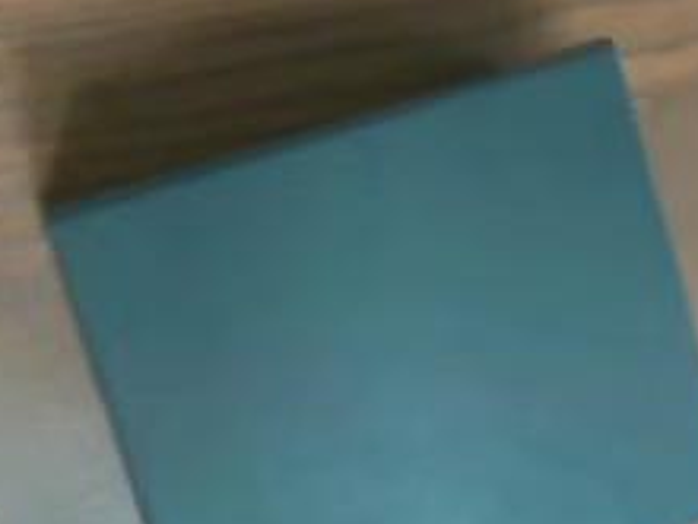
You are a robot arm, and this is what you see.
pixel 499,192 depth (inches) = 13.7
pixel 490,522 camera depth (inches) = 13.9
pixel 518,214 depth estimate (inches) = 13.8
